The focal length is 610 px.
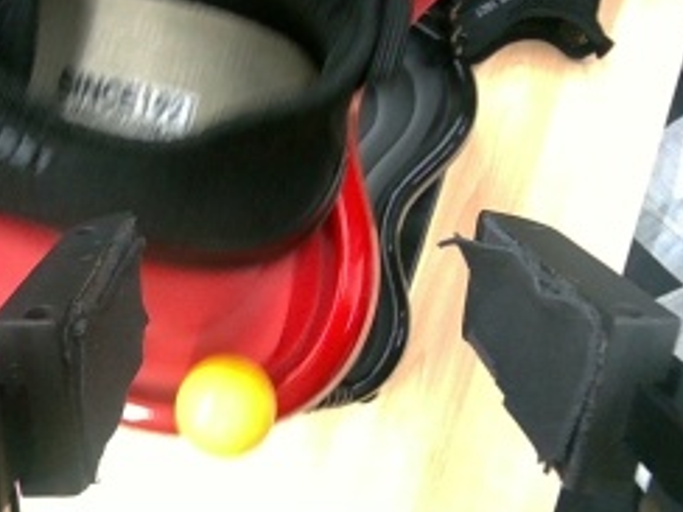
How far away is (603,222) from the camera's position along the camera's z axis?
51.2 centimetres

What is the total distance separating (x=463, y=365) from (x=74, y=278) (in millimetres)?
456

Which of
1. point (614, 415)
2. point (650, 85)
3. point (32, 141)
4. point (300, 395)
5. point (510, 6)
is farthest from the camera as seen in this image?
point (650, 85)

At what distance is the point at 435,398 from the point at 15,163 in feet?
1.336

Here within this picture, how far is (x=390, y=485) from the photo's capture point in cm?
49.9

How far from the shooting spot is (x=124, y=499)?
0.530 metres

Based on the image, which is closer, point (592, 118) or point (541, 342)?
point (541, 342)

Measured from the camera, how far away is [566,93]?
0.534 metres

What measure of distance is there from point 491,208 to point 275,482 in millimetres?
295

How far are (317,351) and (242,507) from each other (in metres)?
0.361

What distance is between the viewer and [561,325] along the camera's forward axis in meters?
0.086

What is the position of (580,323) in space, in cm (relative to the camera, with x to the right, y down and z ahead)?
(3.0, 0.9, 8.2)

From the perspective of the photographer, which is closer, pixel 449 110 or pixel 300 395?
pixel 300 395

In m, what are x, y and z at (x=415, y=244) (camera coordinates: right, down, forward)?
(0.060, -0.009, 0.519)

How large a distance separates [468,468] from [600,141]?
284 mm

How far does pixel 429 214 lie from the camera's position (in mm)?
529

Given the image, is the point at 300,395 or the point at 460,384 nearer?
the point at 300,395

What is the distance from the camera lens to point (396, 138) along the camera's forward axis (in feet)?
1.468

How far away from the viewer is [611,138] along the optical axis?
0.522 m

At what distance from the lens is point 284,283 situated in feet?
0.706

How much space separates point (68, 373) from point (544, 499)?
481 millimetres

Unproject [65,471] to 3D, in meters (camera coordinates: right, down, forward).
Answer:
(-0.037, 0.029, 0.076)

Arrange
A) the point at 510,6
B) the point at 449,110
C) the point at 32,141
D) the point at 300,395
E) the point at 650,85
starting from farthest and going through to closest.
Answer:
the point at 650,85 > the point at 510,6 > the point at 449,110 > the point at 300,395 > the point at 32,141
